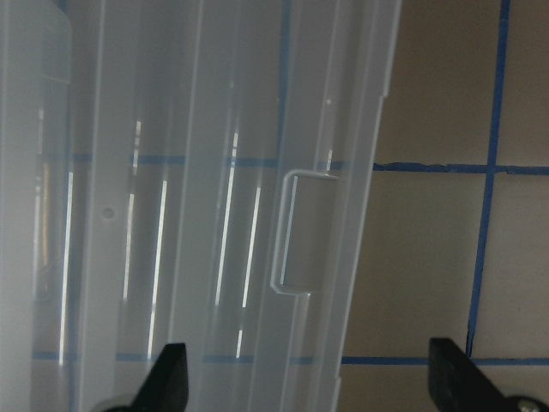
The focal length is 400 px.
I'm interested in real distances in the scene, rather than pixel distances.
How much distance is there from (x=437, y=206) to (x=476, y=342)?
17.8 cm

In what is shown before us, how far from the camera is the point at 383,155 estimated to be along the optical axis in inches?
17.65

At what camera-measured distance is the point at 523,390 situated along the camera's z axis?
19.56 inches

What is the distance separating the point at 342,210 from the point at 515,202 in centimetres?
20.0

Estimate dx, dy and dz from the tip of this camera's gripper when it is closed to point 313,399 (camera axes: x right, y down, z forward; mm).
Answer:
(34, 182, 333)

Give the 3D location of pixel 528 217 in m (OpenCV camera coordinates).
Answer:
(0.294, 0.013, 0.463)

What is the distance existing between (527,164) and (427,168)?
116 mm

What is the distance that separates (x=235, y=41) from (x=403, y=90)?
190 mm

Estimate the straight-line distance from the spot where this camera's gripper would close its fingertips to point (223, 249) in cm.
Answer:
30.9

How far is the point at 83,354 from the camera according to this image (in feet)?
1.560

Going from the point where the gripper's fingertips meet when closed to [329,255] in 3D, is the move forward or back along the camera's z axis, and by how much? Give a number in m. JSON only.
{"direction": "forward", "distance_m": 0.305}

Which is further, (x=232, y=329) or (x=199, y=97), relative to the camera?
(x=232, y=329)

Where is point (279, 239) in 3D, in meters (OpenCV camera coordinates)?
(0.003, 0.039, 0.460)

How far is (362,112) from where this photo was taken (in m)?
0.440

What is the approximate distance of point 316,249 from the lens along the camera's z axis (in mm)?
463

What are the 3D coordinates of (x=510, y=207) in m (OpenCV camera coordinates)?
(0.271, 0.001, 0.461)

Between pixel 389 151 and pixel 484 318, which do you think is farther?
pixel 484 318

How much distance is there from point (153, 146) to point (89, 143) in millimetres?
70

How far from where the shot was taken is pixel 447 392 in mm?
130

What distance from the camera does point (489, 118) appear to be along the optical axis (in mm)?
444

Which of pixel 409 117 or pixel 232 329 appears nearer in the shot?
pixel 409 117

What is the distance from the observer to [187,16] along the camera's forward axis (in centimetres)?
42.1

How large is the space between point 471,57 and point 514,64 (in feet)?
0.161

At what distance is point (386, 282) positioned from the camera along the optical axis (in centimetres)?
47.2

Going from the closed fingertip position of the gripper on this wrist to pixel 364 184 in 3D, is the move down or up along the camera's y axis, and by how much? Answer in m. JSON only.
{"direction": "up", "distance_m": 0.082}
